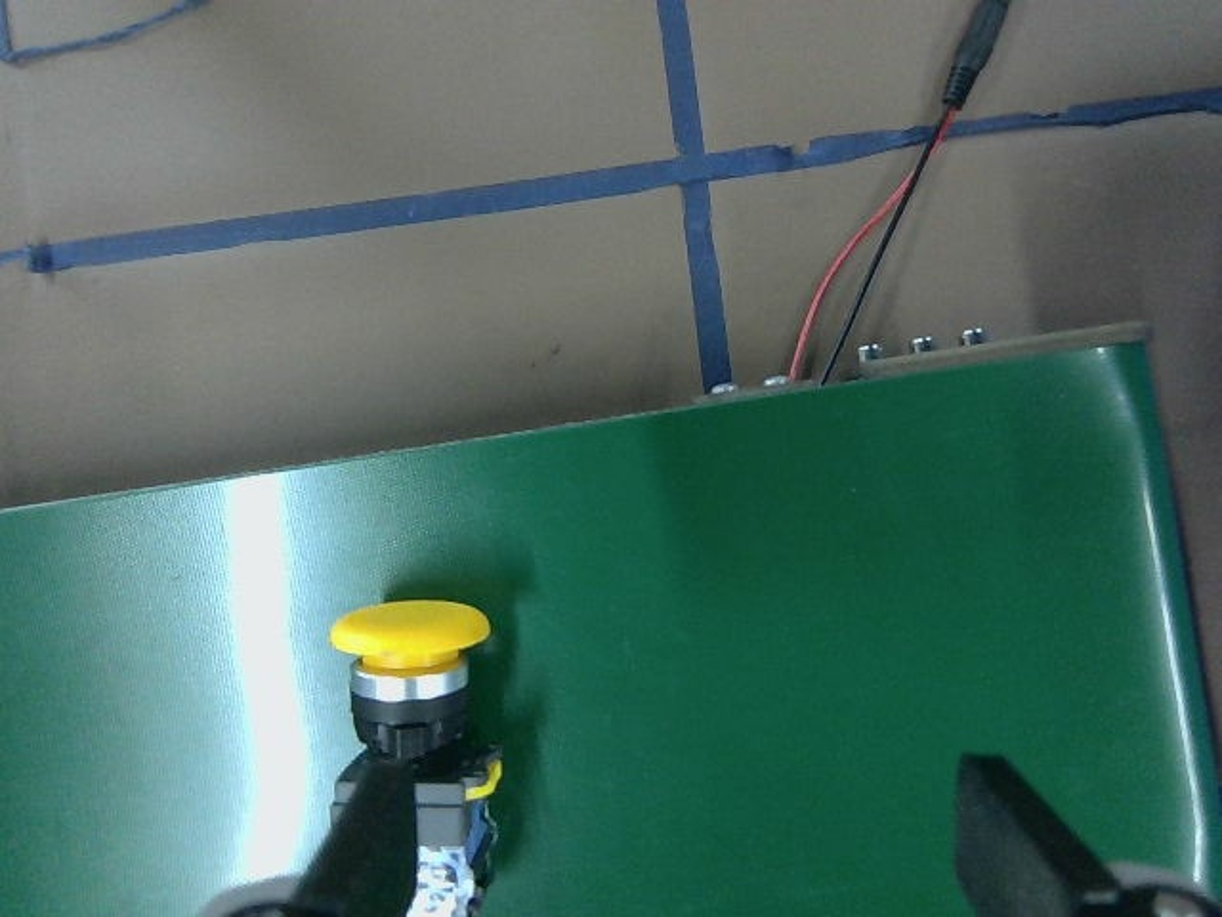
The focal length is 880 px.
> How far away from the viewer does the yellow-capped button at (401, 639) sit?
It's 22.9 cm away.
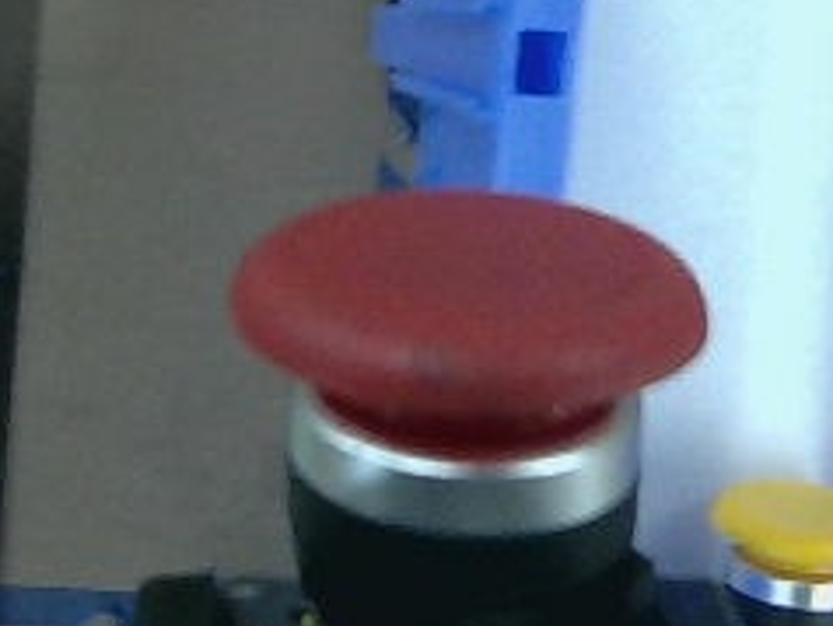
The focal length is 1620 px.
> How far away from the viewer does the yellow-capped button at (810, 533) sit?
It's 34.4 cm away.
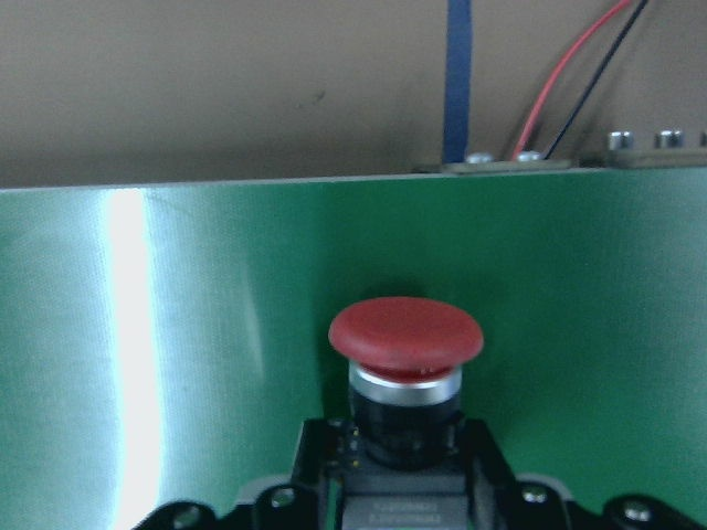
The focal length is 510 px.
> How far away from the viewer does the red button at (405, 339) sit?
It's 13.2 cm away.
